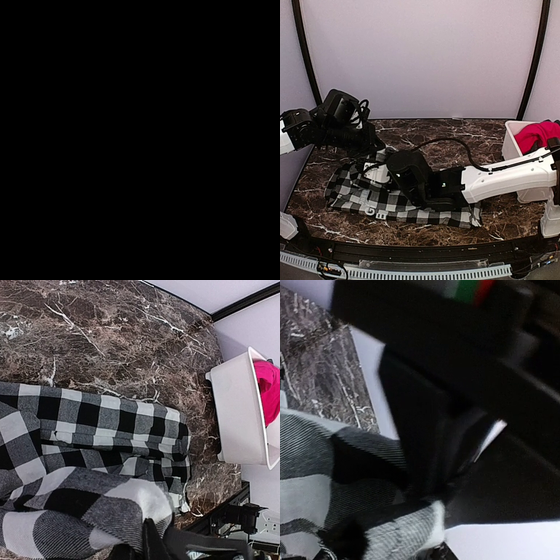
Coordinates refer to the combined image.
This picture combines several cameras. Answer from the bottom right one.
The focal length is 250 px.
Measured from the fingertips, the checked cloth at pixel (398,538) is 4.3 centimeters away.
